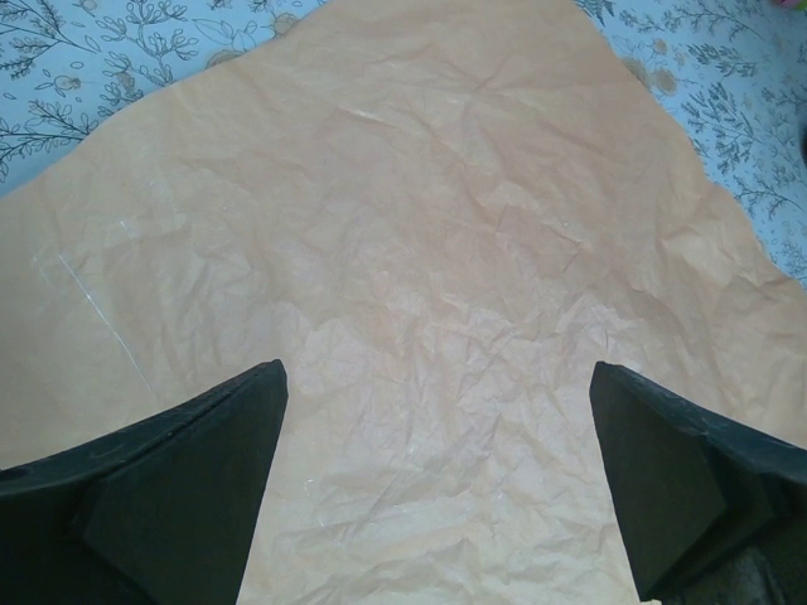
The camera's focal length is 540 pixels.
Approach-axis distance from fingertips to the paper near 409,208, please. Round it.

22 cm.

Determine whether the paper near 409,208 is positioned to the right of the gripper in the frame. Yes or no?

No.

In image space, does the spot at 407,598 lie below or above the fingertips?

Below.

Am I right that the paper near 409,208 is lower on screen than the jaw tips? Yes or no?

No.

